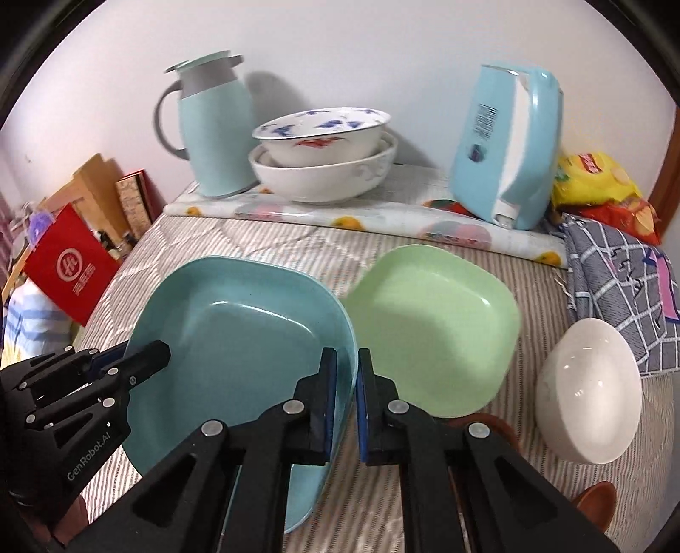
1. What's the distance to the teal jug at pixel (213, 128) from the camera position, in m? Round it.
~0.29 metres
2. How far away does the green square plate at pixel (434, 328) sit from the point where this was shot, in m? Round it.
~0.23 metres
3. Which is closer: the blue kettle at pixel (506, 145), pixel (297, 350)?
pixel (297, 350)
